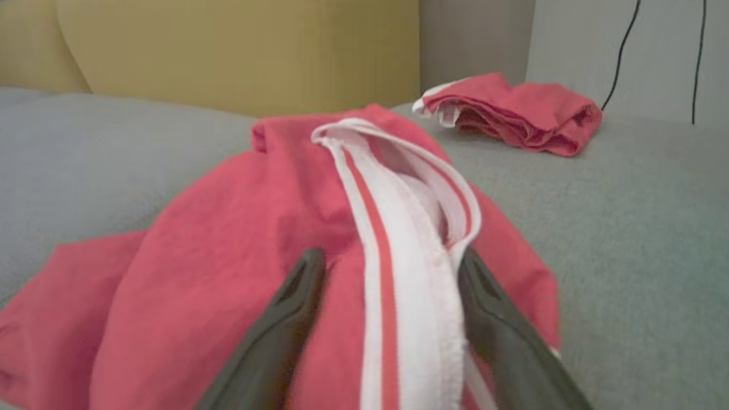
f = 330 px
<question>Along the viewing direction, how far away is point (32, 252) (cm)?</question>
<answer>approximately 34.9cm</answer>
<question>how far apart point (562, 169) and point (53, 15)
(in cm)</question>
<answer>approximately 154.5cm</answer>
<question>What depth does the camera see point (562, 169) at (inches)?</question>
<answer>approximately 11.1in</answer>
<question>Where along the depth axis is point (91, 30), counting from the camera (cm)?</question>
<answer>approximately 100.0cm</answer>
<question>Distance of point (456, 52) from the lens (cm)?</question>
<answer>approximately 75.3cm</answer>
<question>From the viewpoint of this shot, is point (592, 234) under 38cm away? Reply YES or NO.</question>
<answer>YES</answer>
